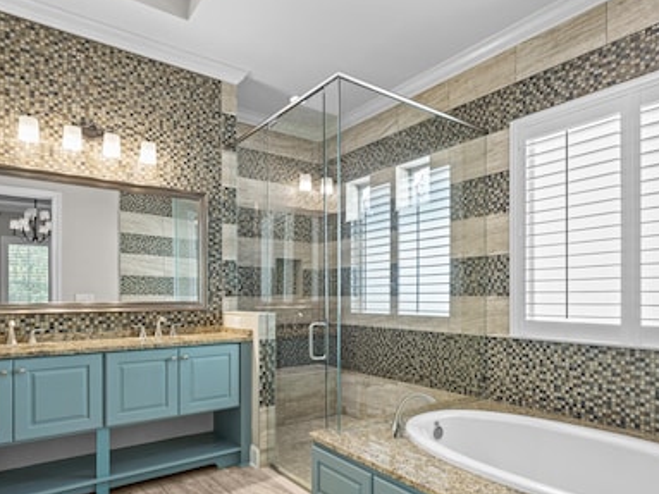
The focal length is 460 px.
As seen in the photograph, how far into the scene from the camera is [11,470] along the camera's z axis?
8.94 feet

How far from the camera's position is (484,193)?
297cm

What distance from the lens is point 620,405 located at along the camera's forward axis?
2.18 metres

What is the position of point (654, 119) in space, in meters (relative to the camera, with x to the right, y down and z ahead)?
(1.57, -0.61, 2.19)

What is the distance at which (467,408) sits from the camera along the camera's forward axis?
2606 millimetres

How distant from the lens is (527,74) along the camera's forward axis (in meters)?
2.80

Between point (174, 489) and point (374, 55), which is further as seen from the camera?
point (374, 55)

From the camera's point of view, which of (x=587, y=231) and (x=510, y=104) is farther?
(x=510, y=104)

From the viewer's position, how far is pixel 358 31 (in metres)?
3.07

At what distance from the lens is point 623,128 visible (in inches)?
90.5

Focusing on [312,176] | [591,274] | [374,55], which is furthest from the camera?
[374,55]

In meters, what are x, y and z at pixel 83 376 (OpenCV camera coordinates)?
(-1.33, 0.71, 2.59)

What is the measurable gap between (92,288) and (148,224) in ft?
1.81

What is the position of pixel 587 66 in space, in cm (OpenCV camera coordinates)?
(139, -96, 248)

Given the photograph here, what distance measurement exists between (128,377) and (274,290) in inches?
39.0

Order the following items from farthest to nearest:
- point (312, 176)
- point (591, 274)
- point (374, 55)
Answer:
point (374, 55) > point (312, 176) > point (591, 274)

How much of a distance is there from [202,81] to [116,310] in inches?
69.1

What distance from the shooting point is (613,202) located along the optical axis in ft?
7.60

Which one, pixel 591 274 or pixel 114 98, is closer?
pixel 591 274

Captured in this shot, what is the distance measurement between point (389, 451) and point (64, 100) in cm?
284

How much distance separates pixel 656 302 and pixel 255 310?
2.38 meters

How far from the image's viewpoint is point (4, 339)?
109 inches

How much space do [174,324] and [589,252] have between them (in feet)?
8.78
